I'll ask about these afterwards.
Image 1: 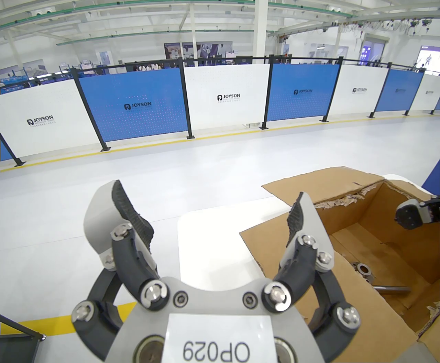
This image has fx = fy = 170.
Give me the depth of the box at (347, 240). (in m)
~0.44 m.
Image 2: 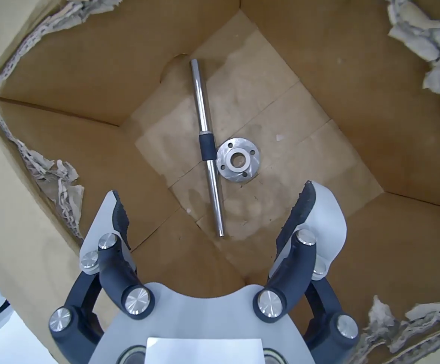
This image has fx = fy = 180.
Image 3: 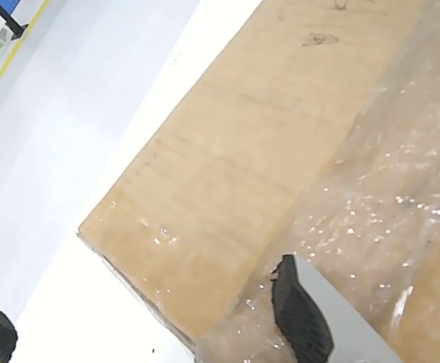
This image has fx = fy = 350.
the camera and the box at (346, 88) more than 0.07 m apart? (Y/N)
Y.
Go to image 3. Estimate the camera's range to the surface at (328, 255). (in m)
~0.11 m.
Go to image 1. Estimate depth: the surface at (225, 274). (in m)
~0.39 m.
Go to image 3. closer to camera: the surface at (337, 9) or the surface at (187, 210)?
The surface at (187, 210).
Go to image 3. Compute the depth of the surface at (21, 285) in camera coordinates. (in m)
~1.27 m.
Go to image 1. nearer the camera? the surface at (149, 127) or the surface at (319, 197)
The surface at (319, 197).
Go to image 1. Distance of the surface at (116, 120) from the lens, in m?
~2.45 m.
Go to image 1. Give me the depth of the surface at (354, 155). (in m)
~2.24 m.
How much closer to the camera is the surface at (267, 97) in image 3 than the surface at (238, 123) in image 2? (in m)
0.07 m.
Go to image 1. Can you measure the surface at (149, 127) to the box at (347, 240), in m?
~2.82 m.
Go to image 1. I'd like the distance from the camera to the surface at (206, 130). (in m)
~2.92 m.
